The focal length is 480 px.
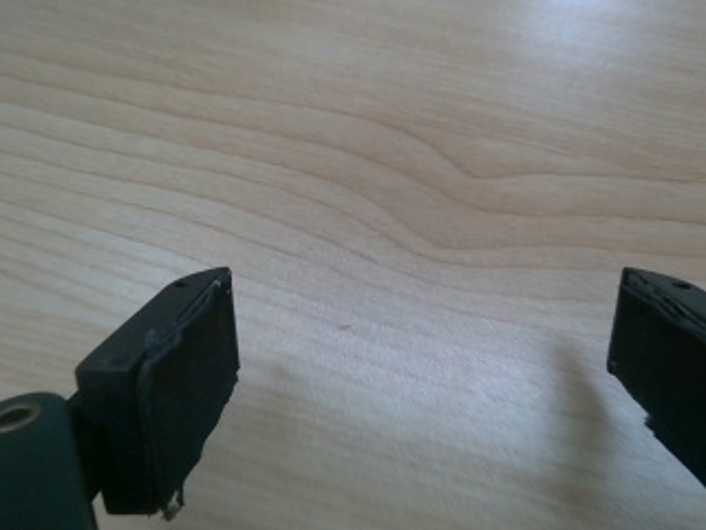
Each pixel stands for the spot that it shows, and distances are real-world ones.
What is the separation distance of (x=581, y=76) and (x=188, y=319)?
0.141 metres

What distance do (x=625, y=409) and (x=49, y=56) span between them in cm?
21.5

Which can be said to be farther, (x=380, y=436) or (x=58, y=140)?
(x=58, y=140)

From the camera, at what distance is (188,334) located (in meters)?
0.076

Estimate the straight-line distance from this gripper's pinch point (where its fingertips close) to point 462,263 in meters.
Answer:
0.019

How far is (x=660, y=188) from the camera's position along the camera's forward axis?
5.04 inches

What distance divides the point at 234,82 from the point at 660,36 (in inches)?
5.67

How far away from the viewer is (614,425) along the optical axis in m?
0.102

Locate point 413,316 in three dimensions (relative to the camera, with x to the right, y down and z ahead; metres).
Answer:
(0.015, 0.013, 0.119)

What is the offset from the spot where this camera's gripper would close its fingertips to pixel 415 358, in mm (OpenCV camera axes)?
(0, 16, 2)

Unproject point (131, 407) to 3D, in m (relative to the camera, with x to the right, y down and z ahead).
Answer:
(-0.029, 0.018, 0.064)

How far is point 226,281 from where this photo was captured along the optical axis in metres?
0.091

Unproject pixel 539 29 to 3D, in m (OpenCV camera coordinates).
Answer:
(0.064, -0.081, 0.161)

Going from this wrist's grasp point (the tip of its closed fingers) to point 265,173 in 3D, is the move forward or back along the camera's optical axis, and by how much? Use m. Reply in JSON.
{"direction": "forward", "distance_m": 0.032}

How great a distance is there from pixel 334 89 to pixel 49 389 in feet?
0.382

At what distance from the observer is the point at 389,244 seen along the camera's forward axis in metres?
0.129

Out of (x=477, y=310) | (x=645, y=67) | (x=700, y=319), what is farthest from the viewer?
(x=645, y=67)

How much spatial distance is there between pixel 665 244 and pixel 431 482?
0.280 feet

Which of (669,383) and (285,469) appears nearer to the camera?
(669,383)

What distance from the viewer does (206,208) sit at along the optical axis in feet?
0.459

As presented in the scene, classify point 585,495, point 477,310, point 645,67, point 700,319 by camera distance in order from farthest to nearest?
point 645,67 > point 477,310 > point 585,495 > point 700,319

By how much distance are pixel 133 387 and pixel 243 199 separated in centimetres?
8.4

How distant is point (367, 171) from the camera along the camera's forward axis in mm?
140

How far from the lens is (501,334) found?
0.375ft

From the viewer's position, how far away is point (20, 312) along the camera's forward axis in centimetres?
13.1

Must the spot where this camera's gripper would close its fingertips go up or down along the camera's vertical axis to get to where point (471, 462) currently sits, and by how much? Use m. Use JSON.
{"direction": "down", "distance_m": 0.036}
